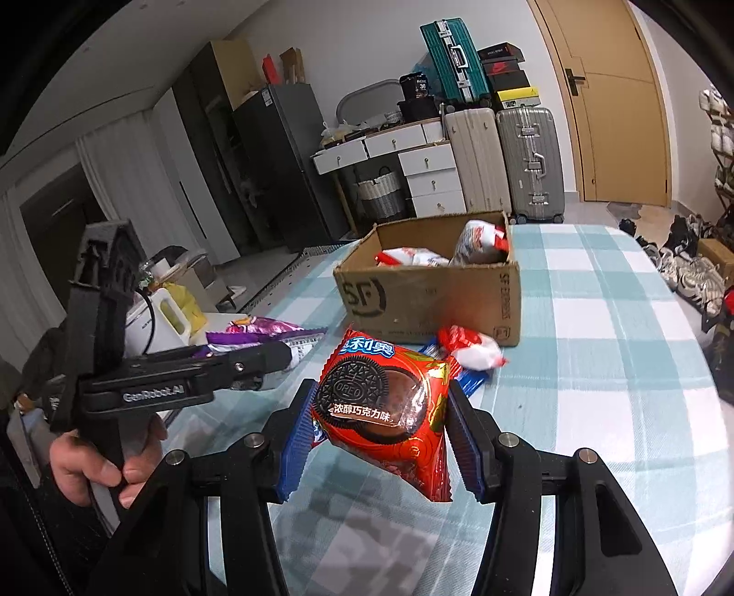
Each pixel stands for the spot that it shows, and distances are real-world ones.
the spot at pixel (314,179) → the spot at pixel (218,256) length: 2.0 metres
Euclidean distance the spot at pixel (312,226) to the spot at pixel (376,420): 2.5 metres
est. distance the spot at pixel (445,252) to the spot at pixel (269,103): 2.3 metres
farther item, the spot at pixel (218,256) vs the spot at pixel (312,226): The spot at pixel (218,256)
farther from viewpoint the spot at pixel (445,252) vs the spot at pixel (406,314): The spot at pixel (445,252)
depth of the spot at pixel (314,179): 2.1 metres
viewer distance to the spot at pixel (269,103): 1.7 metres
